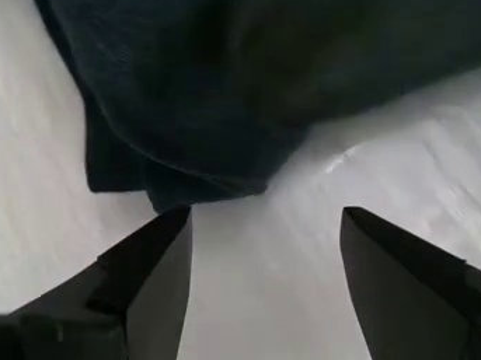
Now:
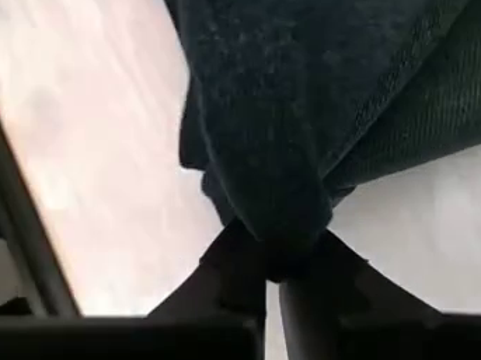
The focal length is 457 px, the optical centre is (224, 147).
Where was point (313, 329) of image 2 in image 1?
on the gripper
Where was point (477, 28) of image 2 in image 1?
[216, 119]
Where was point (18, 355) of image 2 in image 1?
on the gripper
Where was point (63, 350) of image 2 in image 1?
on the gripper
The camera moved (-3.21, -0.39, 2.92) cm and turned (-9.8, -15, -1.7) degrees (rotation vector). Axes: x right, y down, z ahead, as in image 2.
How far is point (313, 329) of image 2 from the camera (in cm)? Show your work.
Match in image 1: it moves with the camera, so can't triangulate
Depth ≈ 6.8 cm
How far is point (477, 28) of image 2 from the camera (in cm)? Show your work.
Match in image 1: (216, 119)
Lens distortion: small
With the camera's turn undone = (216, 119) rotated by (9.8, 15, 1.7) degrees = (342, 38)
Parallax in x = 342 - 477 = -135 px
Pixels from centre = 342 - 224 = 118 px
Depth = (focal length × move right - pixels from centre × move ahead) / parallax = (457 × (-3.21) - 118 × 2.92) / (-135) = (-1466.97 - 344.56) / (-135) = -1811.53 / (-135) = 13.4 cm
